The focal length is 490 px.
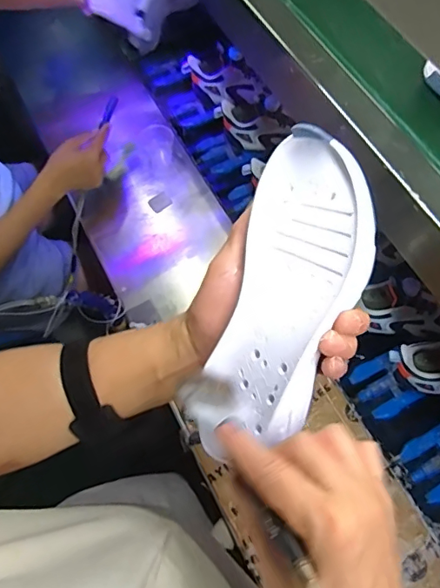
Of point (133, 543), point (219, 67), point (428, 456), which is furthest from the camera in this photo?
point (219, 67)

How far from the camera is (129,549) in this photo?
0.32 metres

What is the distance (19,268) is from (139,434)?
2.228 ft

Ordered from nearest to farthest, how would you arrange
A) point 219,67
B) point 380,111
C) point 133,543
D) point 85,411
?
point 133,543, point 85,411, point 380,111, point 219,67

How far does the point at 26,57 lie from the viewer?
1.29 meters

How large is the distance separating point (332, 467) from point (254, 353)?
0.10 metres

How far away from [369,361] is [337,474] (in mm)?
543

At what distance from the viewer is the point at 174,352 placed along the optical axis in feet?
1.24

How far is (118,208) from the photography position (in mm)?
927

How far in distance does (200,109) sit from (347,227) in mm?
815

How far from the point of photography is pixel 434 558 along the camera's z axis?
0.60 m

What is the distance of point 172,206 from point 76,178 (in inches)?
6.53

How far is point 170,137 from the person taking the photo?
3.089ft

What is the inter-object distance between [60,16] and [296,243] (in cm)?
114.0

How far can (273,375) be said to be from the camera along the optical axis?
331 mm

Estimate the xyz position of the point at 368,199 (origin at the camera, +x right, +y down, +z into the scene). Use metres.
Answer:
(0.095, -0.058, 0.297)

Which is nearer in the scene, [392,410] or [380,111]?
[380,111]

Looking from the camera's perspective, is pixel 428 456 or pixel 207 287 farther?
pixel 428 456

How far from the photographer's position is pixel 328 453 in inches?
10.80

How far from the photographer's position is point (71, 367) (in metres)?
0.40

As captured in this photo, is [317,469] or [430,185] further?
[430,185]

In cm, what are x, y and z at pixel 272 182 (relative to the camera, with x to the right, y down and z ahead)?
(3.9, -7.6, 33.6)

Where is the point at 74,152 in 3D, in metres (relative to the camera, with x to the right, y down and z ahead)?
(-0.227, -0.228, 0.839)
